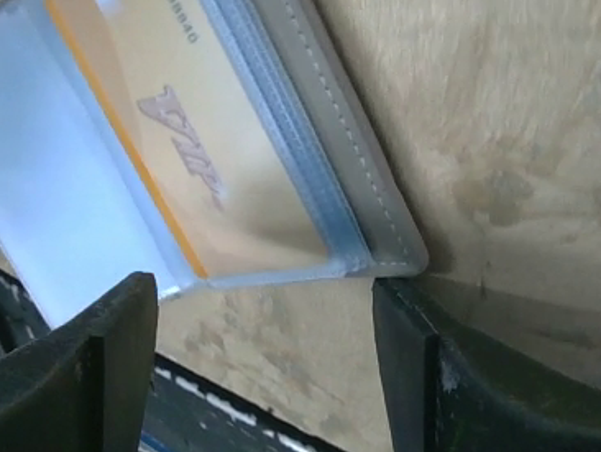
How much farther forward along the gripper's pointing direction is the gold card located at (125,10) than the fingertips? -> 43 millimeters
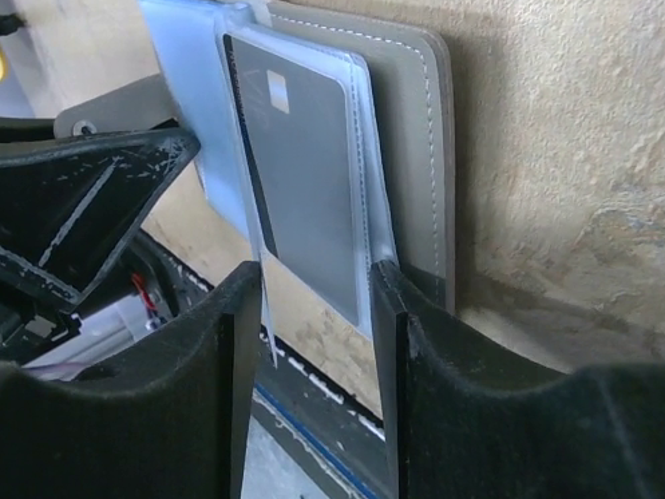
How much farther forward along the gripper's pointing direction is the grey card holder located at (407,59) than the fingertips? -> 10 millimeters
